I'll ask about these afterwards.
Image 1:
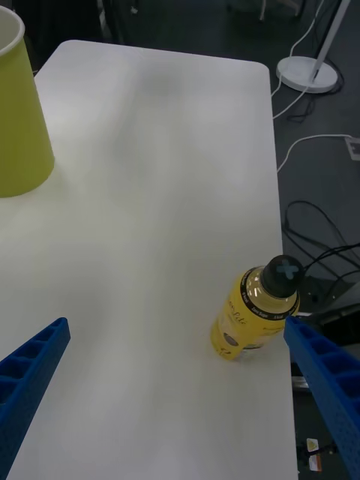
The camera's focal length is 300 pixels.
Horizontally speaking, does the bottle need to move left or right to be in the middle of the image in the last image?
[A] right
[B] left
B
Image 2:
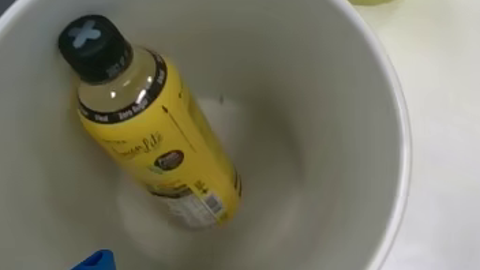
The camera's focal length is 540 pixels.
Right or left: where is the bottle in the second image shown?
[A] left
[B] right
A
